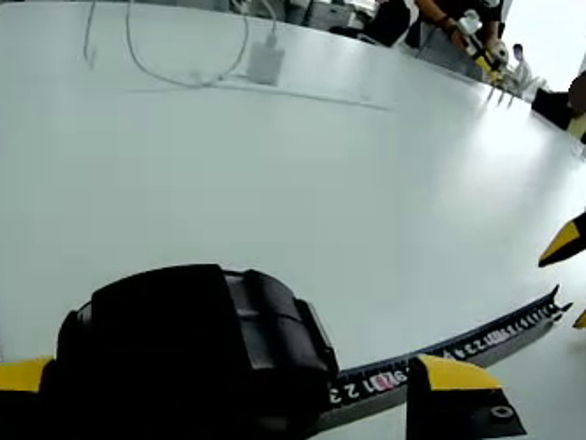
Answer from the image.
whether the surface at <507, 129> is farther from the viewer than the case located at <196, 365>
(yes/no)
yes

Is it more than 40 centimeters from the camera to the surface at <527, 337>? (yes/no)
no

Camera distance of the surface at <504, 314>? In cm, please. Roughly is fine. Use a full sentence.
The surface at <504, 314> sits 26 centimeters from the camera.

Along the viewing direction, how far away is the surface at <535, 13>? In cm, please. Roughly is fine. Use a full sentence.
Seen from the camera, the surface at <535, 13> lies at a depth of 396 centimeters.

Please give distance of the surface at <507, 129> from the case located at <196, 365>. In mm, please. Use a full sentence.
Taking depth into account, the surface at <507, 129> and the case located at <196, 365> are 998 millimeters apart.

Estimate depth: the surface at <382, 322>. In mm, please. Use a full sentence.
The surface at <382, 322> lies at roughly 218 millimeters from the camera.

